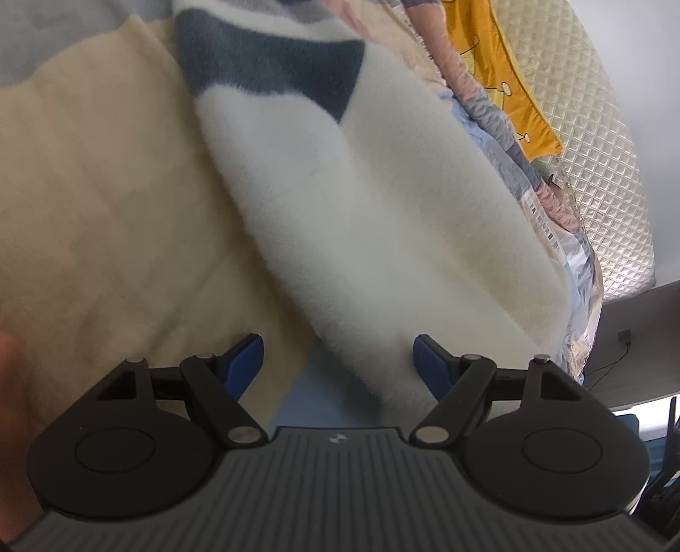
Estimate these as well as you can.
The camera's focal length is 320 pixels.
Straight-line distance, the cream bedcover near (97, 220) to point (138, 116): 0.068 meters.
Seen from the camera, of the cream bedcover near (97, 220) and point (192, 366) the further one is the cream bedcover near (97, 220).
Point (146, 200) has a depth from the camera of 0.137 meters.
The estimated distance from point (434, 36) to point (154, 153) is 0.661 meters.
